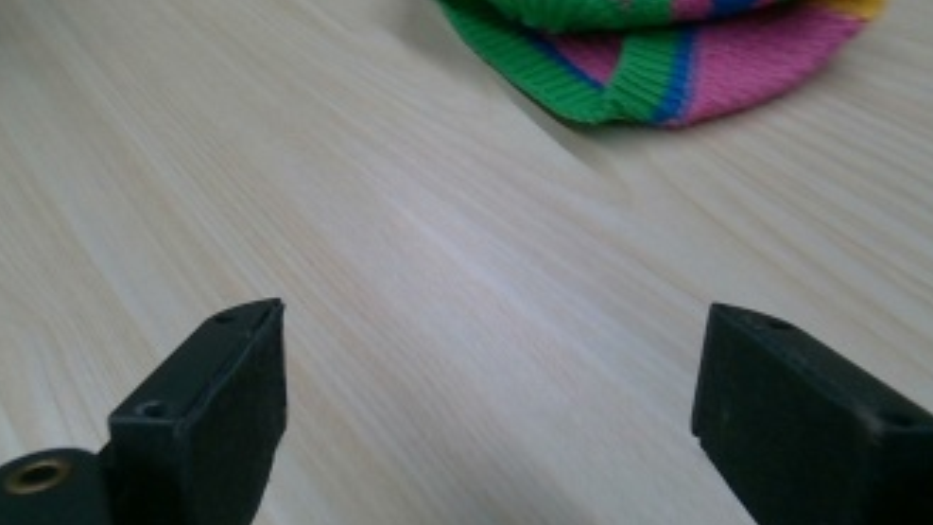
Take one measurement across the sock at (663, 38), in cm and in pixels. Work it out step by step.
True size: about 12.9 cm
Edges: (463, 38), (849, 38)
Size in pixels = 849 - 463 = 386 px
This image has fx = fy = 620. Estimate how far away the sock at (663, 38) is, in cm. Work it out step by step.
Depth = focal length * true size / size in pixels = 620 * 12.9 / 386 = 20.7 cm
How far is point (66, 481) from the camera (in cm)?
6.0
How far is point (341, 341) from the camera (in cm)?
16.8
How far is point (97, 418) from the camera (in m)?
0.162
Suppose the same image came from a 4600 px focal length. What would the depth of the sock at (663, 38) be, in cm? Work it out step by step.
Depth = focal length * true size / size in pixels = 4600 * 12.9 / 386 = 153.7 cm
